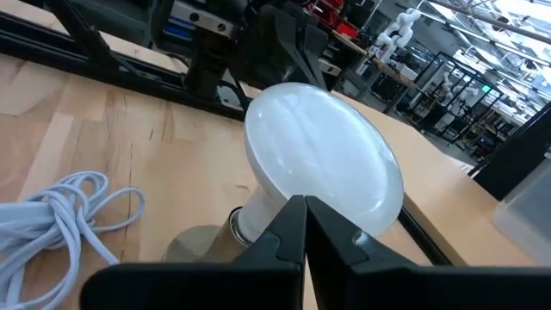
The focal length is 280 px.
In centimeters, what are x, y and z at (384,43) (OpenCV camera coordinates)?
(108.5, -114.6, 284.3)

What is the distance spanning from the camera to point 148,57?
497mm

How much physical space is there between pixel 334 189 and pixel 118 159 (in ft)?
0.82

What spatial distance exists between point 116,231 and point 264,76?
0.17 m

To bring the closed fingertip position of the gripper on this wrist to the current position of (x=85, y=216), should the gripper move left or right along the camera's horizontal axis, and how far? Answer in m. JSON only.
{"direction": "left", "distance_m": 0.146}

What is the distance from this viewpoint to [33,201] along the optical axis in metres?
0.19

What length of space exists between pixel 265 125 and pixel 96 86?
33.5cm

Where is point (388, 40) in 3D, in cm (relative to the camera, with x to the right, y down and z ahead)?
(112.2, -116.4, 282.3)

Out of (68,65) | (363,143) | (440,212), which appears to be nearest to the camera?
(363,143)

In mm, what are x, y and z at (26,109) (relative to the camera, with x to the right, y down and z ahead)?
(-253, -46, 278)

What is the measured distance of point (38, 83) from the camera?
315mm

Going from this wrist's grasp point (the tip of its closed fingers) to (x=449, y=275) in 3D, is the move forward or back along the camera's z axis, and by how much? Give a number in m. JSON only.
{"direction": "back", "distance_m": 0.075}

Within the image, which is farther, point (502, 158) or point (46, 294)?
point (502, 158)

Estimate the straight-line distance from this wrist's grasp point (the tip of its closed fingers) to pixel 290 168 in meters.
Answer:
0.02

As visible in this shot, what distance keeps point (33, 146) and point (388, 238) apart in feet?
1.52

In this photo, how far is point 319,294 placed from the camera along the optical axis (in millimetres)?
80

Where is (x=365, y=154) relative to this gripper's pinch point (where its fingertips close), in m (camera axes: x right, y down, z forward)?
(0.035, -0.019, 0.038)

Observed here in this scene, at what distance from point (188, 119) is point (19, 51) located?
0.20 m

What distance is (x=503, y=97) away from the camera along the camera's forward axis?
4.61 meters

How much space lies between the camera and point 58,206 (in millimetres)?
185

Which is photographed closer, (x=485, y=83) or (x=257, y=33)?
(x=257, y=33)

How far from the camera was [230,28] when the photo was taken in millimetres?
209

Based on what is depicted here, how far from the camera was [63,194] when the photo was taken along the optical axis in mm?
195

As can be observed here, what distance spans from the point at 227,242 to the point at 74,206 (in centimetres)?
11.2

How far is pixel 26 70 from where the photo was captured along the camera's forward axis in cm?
32.1

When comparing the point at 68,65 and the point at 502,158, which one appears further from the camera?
the point at 502,158

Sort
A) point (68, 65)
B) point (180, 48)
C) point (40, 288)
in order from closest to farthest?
point (40, 288)
point (180, 48)
point (68, 65)
